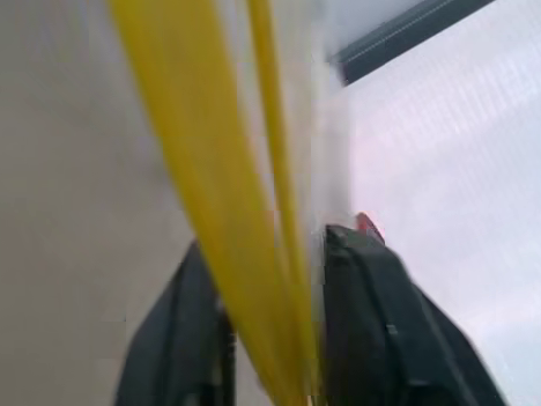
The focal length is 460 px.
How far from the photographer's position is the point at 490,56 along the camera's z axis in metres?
0.733

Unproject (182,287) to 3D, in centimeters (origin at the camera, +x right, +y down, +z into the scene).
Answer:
(-1.3, 1.3, 6.8)

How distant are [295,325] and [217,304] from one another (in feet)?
0.044

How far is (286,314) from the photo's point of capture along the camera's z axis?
0.235 ft

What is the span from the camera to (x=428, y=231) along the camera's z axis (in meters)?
0.760

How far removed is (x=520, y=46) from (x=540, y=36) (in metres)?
0.028

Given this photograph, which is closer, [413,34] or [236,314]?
[236,314]

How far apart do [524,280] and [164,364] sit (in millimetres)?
754

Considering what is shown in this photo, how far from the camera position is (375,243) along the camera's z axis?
80 millimetres

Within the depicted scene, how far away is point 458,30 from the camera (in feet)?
2.465

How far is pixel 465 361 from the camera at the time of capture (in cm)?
6.5

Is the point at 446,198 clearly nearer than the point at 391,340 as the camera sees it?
No

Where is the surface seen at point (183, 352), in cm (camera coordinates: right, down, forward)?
(-1.2, 2.1, 6.3)

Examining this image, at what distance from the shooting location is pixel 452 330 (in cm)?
6.8

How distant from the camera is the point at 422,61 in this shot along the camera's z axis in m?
0.773

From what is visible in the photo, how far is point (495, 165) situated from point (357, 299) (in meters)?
0.738

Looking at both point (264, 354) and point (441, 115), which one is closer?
point (264, 354)
